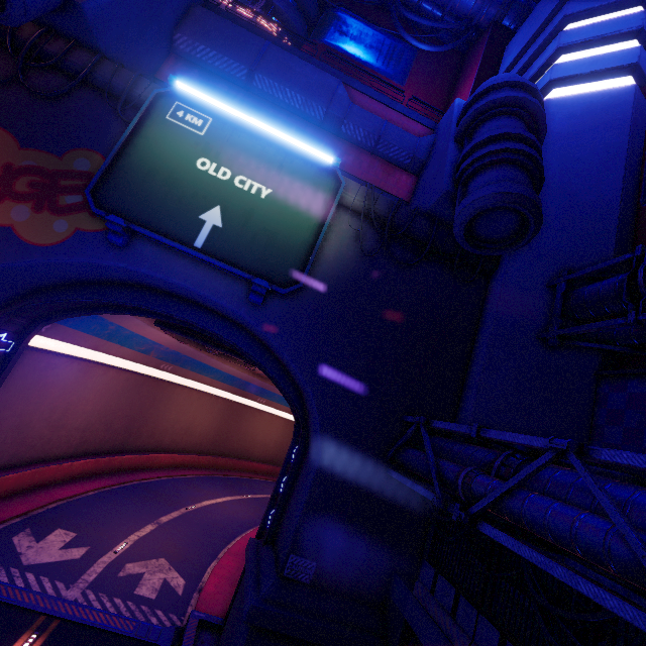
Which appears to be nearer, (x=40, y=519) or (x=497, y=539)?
(x=497, y=539)

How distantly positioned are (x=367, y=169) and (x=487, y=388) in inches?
463

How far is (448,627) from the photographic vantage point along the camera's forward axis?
319 inches

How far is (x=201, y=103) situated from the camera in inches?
474

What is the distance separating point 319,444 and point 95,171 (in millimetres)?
12516

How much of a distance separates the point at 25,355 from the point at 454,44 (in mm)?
36414

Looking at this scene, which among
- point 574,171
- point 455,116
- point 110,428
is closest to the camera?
point 574,171

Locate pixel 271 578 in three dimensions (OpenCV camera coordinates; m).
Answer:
(-1.65, 8.11, 10.24)

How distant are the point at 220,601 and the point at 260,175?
758 inches

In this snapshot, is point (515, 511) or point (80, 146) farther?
point (80, 146)

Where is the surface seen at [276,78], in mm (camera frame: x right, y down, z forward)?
(-2268, -11829, 15609)

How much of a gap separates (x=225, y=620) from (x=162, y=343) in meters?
17.0

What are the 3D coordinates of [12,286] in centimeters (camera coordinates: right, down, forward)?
(-1112, -132, 1157)

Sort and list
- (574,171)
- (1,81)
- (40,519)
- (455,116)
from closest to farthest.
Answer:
1. (1,81)
2. (574,171)
3. (455,116)
4. (40,519)

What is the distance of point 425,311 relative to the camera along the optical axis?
13.2 metres

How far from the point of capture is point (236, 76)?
51.1 ft

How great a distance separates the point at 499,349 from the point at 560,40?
693 inches

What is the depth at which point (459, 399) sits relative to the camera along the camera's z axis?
41.7 feet

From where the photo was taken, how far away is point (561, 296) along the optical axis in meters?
11.5

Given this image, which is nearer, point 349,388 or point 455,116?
point 349,388

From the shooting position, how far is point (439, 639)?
26.7ft

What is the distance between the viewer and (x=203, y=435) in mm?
35375

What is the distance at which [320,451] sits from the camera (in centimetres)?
1122
